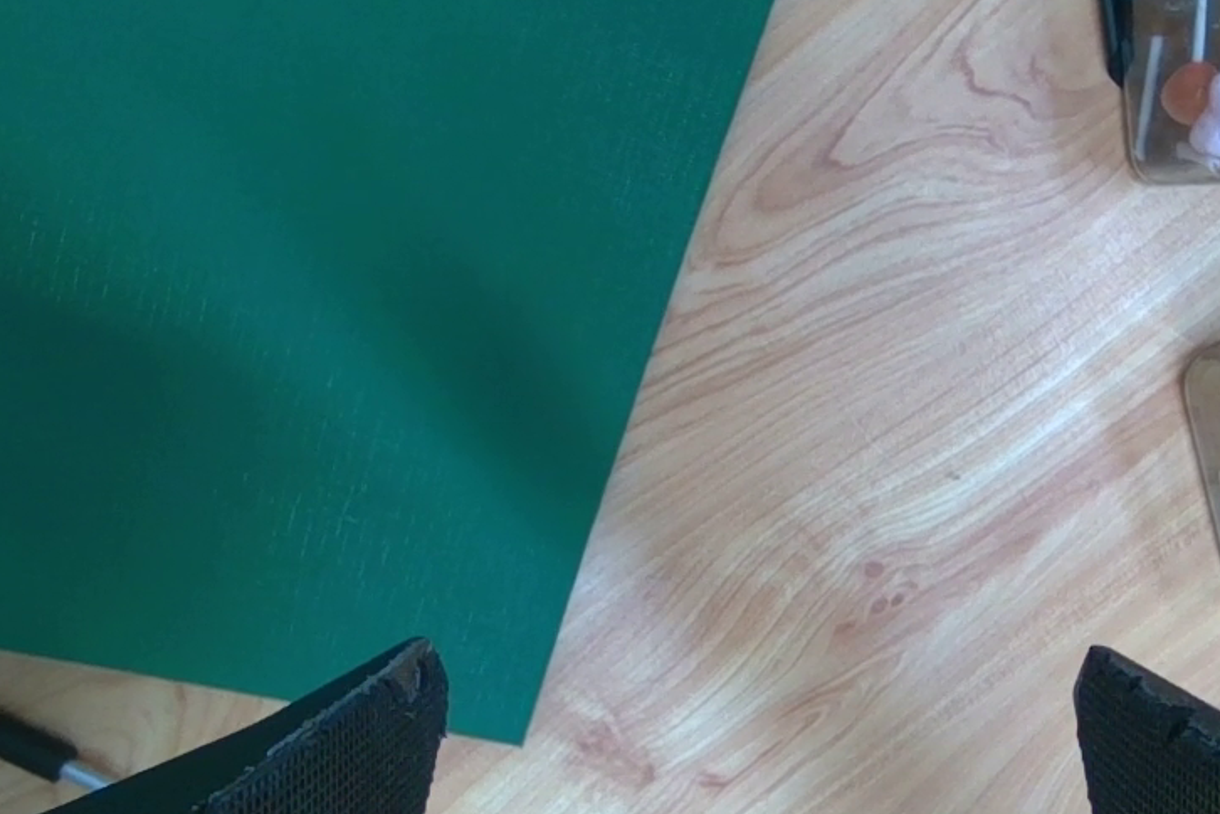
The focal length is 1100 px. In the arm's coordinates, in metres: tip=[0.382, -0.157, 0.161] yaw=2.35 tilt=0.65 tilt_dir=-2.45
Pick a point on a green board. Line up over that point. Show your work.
Green board: pixel (184, 202)
Where the gripper would land: (727, 468)
Error right in the picture ~ -0.123 m
Error up in the picture ~ 0.067 m
Picture right, in the arm's axes = (cos(yaw), sin(yaw)) = (cos(2.35), sin(2.35)) = (-0.703, 0.711)
Picture up, in the arm's axes = (-sin(yaw), cos(yaw)) = (-0.711, -0.703)
Move = error right * picture right + error up * picture up = -0.123 * (-0.703, 0.711) + 0.067 * (-0.711, -0.703) = (0.039, -0.135) m
Target = tip + move = (0.382, -0.157) + (0.039, -0.135) = (0.421, -0.292) m
Distance to move = sqrt(0.039**2 + (-0.135)**2) = 0.141 m
Already lined up (within 0.02 m)? 0.141 >= 0.02, so no
